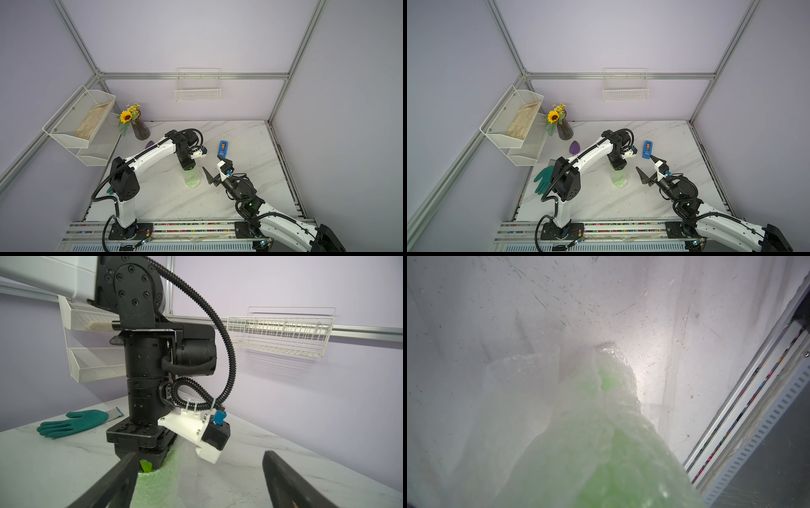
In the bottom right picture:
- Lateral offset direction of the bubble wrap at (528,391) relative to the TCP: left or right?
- Left
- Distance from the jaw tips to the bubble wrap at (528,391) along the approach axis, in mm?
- 102mm
